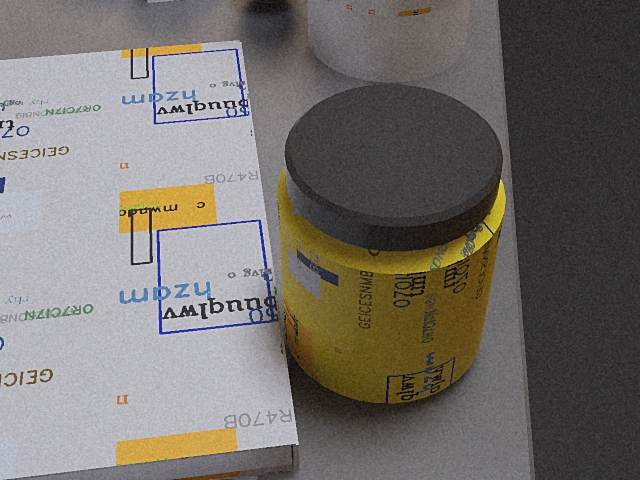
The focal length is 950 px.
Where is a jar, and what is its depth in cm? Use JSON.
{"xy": [388, 240], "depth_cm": 29.7}
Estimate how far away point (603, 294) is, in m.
1.335
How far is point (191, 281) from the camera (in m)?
0.382
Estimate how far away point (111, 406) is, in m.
0.340
